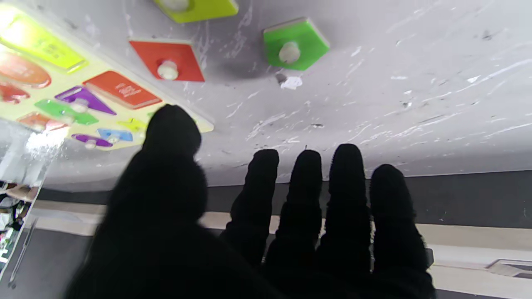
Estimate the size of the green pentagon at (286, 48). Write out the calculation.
Actual size ≈ 3.9 cm
Opposite edges: (266, 55), (323, 37)
Apparent size = √((323 - 266)² + (55 - 37)²) = 60 px
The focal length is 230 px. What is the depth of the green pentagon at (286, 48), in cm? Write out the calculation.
Distance from the camera = focal length × actual size / apparent size = 230 × 3.9 / 60 = 14.9 cm
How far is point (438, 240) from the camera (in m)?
0.38
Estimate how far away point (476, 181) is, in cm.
37.6
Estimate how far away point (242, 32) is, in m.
0.14
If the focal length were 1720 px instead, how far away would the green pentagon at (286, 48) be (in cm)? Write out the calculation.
Distance from the camera = focal length × actual size / apparent size = 1720 × 3.9 / 60 = 111.8 cm
